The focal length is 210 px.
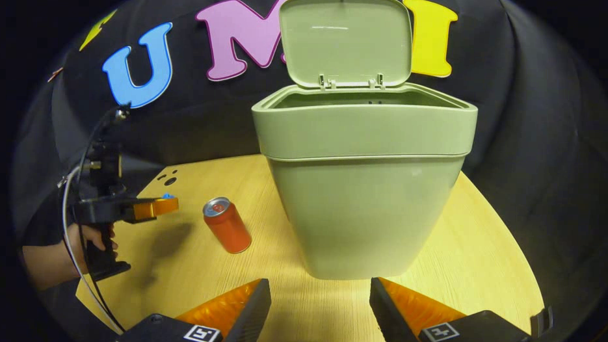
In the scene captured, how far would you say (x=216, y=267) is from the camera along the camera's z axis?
338 millimetres

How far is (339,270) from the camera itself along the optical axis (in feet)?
0.863

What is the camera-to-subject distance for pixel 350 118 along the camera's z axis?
0.446 feet

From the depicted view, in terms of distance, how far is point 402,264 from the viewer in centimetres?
24.3

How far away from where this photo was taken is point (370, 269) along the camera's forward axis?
25.4cm

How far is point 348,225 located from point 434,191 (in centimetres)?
9.3

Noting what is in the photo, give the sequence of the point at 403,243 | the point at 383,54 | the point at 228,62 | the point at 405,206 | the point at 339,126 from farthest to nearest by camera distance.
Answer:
1. the point at 228,62
2. the point at 383,54
3. the point at 403,243
4. the point at 405,206
5. the point at 339,126

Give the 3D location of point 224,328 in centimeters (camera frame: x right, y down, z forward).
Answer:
(-4.1, 8.4, 6.7)

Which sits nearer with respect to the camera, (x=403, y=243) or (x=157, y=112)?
(x=403, y=243)

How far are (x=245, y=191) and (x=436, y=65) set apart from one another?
66.1cm

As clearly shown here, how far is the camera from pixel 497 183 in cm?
50.0

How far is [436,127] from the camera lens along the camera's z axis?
128mm

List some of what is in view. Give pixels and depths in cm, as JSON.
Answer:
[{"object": "can", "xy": [227, 225], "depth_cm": 33.1}, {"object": "bin", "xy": [364, 169], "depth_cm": 15.8}]

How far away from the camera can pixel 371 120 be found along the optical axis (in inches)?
5.28

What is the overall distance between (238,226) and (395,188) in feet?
0.940

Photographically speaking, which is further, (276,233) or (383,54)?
(276,233)

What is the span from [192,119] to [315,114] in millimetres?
622

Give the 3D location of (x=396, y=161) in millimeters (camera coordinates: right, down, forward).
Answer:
(70, -10, 150)
